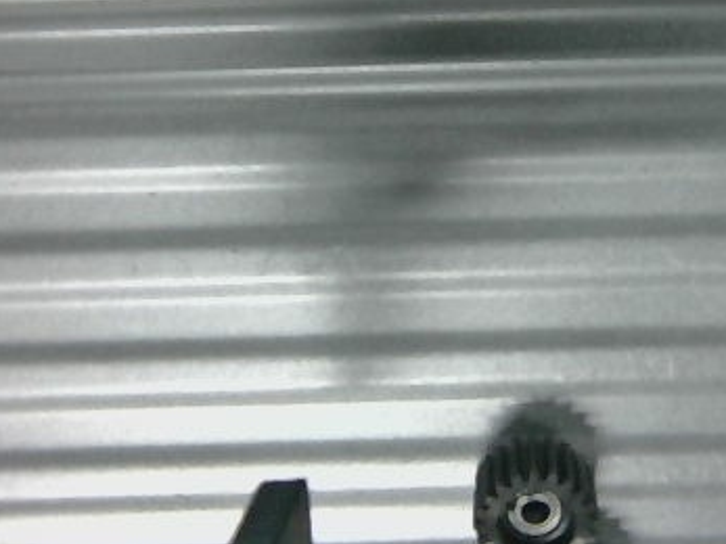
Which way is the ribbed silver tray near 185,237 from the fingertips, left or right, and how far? 2.6 inches to the left
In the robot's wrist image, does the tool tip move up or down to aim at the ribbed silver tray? Up
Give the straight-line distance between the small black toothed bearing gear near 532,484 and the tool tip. 0.3 inches
